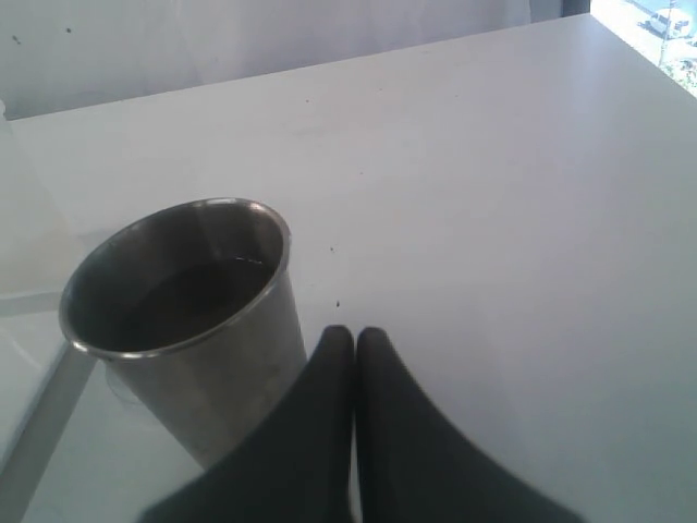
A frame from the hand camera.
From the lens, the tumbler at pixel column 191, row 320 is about 25 centimetres away.
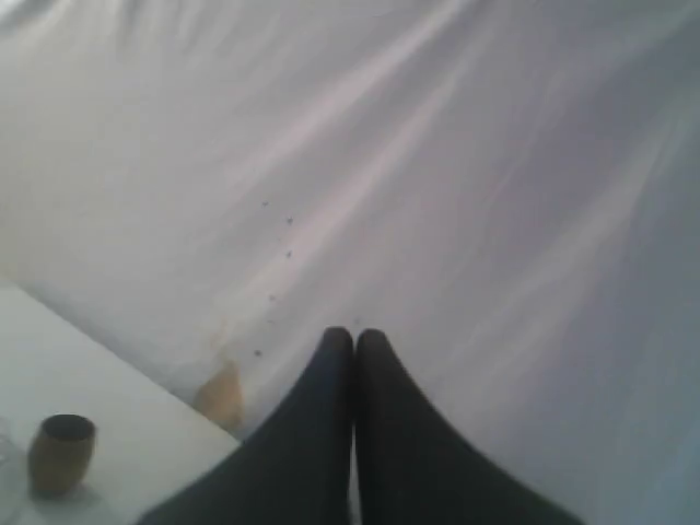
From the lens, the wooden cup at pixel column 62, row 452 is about 65 centimetres away.
